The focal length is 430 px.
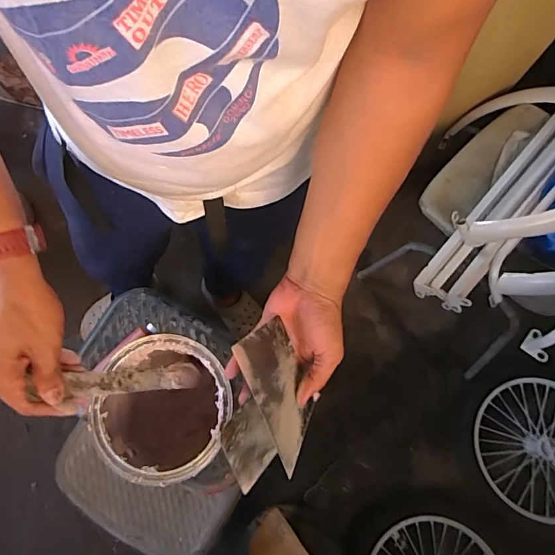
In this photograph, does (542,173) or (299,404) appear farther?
(542,173)

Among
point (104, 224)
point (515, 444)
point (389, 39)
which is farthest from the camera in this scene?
point (515, 444)

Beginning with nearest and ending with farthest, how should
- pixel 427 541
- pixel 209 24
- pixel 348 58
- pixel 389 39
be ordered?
pixel 209 24
pixel 389 39
pixel 348 58
pixel 427 541

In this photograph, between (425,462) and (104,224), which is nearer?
(104,224)

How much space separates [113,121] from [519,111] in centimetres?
113.3

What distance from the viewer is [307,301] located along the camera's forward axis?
0.454 meters

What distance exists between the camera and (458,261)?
0.959m

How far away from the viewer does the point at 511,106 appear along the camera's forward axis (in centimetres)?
113.1

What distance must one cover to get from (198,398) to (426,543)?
84.3 centimetres

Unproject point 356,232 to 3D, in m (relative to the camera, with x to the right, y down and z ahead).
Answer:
(0.076, -0.045, 0.427)

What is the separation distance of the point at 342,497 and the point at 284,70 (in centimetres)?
117.3

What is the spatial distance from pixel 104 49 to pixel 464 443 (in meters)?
1.306

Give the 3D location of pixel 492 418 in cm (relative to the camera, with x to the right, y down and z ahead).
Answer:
(59.1, 38.9, 125.7)

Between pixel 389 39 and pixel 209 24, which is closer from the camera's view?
pixel 209 24

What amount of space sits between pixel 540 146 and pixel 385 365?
717mm

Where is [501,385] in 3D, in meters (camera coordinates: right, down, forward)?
(0.640, 0.309, 1.306)

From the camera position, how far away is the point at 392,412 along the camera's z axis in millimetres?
1302

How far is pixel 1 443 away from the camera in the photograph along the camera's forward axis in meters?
1.176

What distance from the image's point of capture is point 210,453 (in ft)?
1.558

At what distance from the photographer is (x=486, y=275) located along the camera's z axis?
94.3cm

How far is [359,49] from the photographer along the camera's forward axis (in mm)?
343

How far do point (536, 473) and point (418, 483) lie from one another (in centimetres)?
32.4

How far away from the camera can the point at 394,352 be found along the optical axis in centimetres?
137.5
